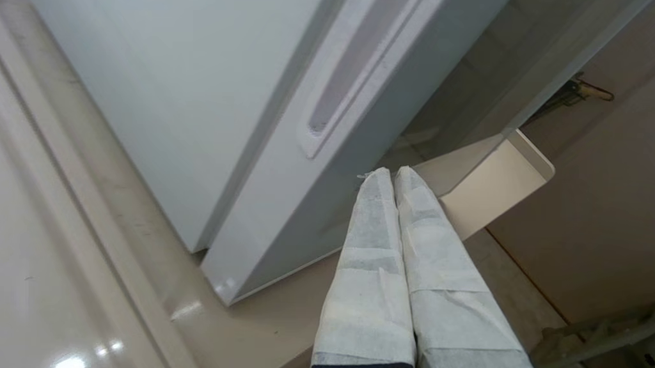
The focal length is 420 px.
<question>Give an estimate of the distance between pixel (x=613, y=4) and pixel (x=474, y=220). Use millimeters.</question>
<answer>335 millimetres</answer>
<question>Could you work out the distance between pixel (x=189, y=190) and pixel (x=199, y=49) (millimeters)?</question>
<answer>101 millimetres</answer>
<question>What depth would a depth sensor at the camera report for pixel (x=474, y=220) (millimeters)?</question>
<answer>615 millimetres</answer>
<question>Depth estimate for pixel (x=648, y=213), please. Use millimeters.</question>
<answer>1693 millimetres</answer>
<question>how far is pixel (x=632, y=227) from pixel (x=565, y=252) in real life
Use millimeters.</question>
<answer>326 millimetres</answer>
